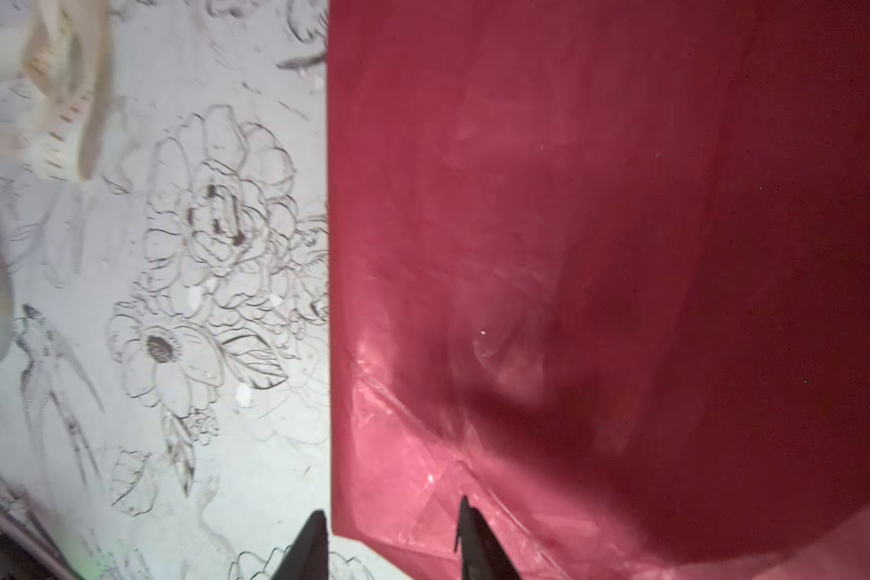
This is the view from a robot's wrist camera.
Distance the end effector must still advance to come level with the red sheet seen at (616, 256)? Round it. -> 5cm.
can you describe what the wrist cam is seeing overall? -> A large, shiny, slightly creased red sheet or bag covers most of the view, with a shadow across it. It lies on a white surface printed with dark outlines of flowers and leaves. A pale strip with markings, like a measuring tape, is blurred in the upper left.
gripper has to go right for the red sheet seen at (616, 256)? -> Yes.
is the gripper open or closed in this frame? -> It's open, with a gap between the two dark fingertips.
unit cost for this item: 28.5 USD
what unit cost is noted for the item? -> The noted unit cost is 28.5 USD.
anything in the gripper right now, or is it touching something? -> Nothing visible between the fingers
